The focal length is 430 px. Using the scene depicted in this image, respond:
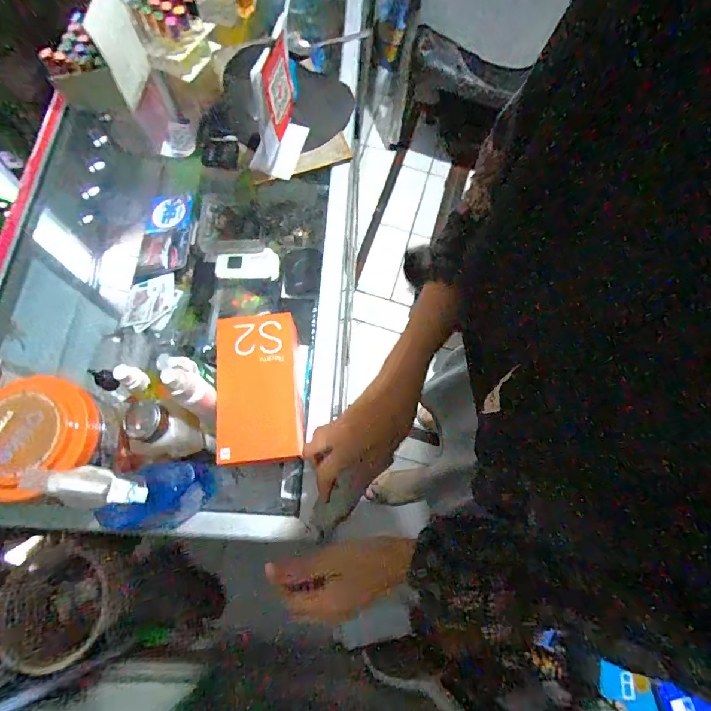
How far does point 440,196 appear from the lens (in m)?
1.736

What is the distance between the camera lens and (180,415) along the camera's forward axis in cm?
47.1

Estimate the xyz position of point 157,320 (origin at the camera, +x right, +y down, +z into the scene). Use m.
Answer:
(-0.412, -0.073, 0.885)

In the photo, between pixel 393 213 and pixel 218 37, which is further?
pixel 393 213

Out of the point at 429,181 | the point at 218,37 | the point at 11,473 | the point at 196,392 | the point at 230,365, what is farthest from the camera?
the point at 429,181

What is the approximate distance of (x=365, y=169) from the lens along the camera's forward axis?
1.808 m

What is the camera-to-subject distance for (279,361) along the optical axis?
50.3cm

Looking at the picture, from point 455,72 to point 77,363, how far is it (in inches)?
54.50

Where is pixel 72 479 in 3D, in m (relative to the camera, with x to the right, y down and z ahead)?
(-0.201, 0.087, 0.301)

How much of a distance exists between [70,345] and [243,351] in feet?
1.726

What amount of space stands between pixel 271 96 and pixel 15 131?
1.079 metres

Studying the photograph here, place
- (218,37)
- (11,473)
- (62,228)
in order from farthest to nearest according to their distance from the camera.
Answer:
(62,228) → (218,37) → (11,473)

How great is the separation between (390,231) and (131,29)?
106.4 centimetres

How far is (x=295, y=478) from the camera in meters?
0.508

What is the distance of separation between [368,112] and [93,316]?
4.739ft

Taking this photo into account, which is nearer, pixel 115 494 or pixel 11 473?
pixel 115 494

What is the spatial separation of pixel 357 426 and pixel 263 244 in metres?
0.452

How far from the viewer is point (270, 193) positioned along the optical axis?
0.767 meters

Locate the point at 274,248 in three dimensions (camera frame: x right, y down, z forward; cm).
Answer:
(-14.6, -19.3, 76.3)

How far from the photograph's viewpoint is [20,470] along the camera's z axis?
353 mm

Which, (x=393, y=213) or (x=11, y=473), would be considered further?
(x=393, y=213)

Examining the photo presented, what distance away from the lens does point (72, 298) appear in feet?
2.619

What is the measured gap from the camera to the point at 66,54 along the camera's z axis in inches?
24.44
